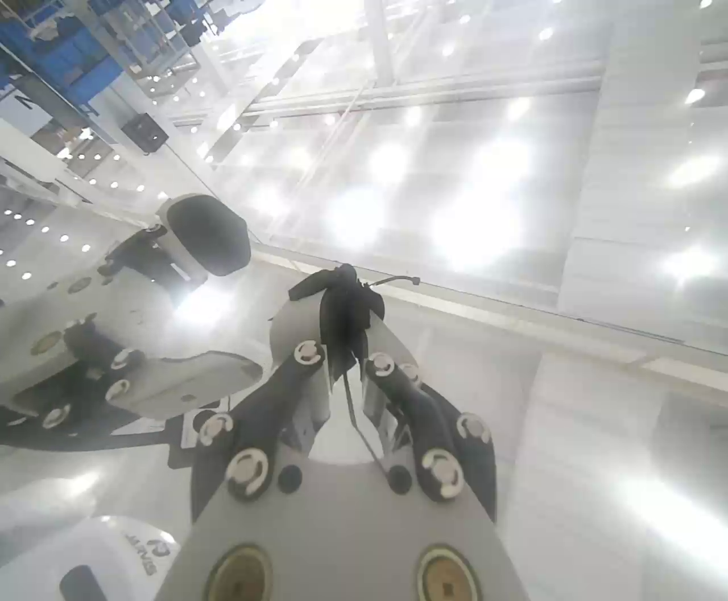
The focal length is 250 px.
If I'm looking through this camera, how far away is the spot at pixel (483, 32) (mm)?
4321 mm
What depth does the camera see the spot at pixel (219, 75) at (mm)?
5070 mm
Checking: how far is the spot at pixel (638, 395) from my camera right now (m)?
1.880 m
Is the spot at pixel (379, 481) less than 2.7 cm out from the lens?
No
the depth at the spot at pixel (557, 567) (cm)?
157.8 cm
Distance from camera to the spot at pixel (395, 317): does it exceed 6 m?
No
